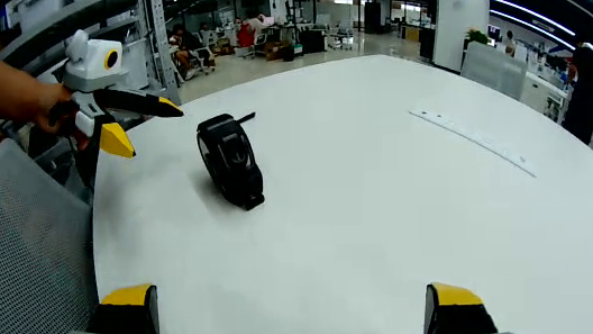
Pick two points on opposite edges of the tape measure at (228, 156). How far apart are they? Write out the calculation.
Actual size ≈ 9.9 cm
Edge pixels: (223, 114), (235, 204)
Size in the image = √((235 - 223)² + (204 - 114)²) = 91 px
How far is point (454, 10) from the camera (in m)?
3.104
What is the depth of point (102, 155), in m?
0.399
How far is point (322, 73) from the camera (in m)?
0.679
